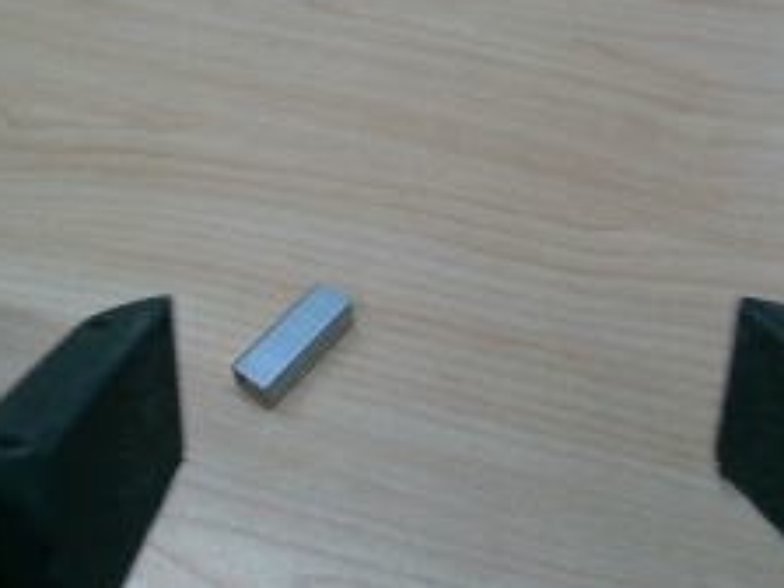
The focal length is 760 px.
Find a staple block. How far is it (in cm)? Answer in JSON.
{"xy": [292, 344], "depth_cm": 20.0}
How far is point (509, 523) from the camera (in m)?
0.176
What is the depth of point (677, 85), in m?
0.274
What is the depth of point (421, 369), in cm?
20.4
